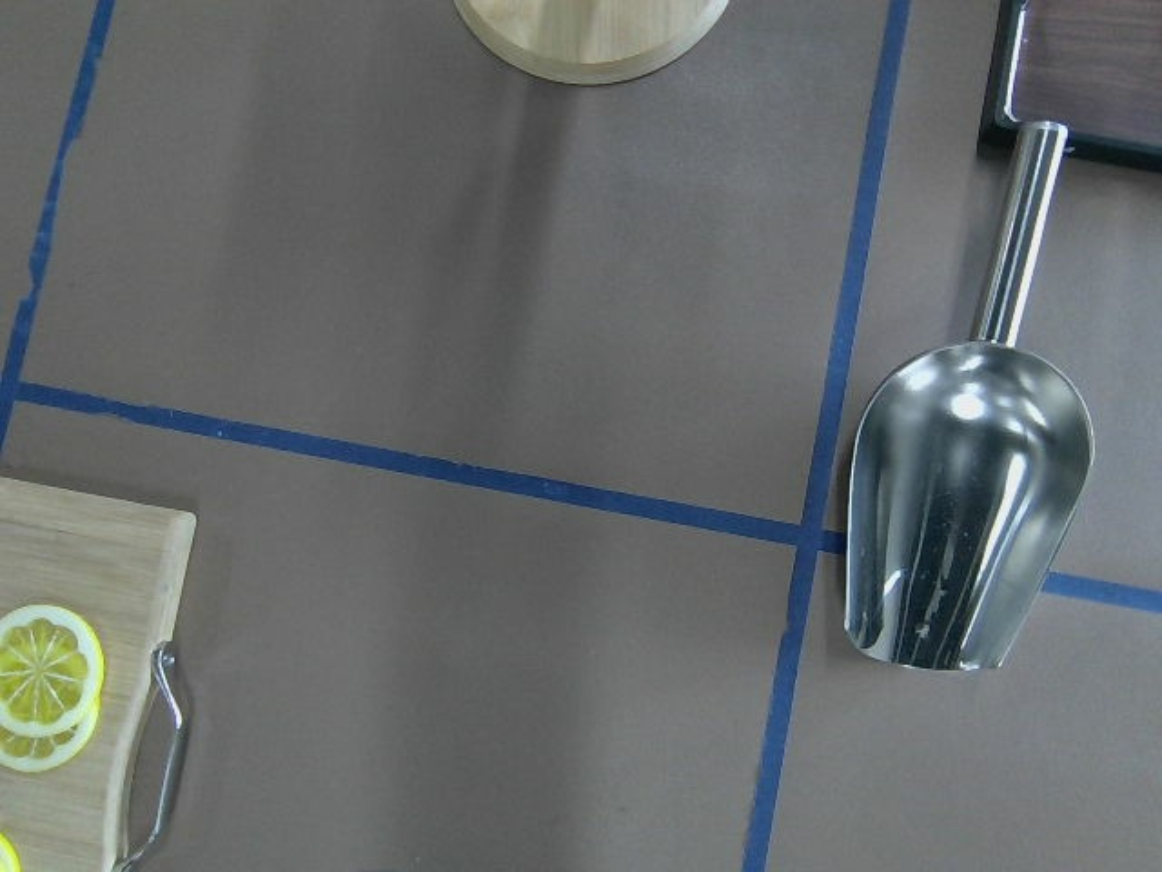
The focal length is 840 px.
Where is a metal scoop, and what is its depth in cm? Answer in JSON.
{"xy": [963, 518], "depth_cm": 35.5}
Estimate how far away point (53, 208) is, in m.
0.426
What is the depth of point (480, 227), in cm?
41.4
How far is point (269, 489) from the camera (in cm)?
40.8
